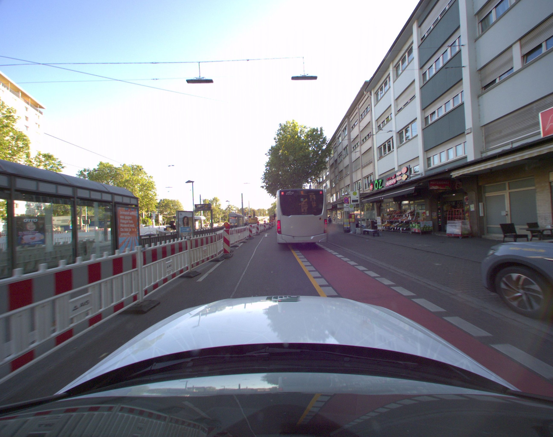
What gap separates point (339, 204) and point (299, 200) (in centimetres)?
2113

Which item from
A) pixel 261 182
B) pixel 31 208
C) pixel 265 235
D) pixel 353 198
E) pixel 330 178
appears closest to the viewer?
pixel 353 198

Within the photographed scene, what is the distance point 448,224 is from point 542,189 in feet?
12.9

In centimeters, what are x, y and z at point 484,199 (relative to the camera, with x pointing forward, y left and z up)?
(1039, -1027, 90)

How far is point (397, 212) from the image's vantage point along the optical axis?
16.6 meters

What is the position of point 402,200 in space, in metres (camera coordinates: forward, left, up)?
(17.22, -10.13, 1.38)

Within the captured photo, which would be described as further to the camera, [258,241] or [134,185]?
[134,185]

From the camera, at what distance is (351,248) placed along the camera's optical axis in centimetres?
1024

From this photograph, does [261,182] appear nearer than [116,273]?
No

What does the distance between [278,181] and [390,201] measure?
20.0 meters

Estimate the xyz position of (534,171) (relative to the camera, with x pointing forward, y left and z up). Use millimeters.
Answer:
(8206, -10086, 1792)

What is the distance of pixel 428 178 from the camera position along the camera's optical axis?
36.5 ft

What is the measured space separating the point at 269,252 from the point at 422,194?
12.0 meters

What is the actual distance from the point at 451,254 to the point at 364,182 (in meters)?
19.1

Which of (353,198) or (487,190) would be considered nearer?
(487,190)

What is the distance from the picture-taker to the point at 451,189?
1216 centimetres

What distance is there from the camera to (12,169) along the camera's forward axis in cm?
444

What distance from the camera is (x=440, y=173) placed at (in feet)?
33.8

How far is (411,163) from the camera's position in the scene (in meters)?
16.1

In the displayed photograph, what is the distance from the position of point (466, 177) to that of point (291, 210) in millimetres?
9643

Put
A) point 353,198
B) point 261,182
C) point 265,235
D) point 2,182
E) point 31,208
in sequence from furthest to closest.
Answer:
point 31,208
point 261,182
point 265,235
point 353,198
point 2,182

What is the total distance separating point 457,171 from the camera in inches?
361

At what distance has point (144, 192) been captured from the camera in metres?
51.4
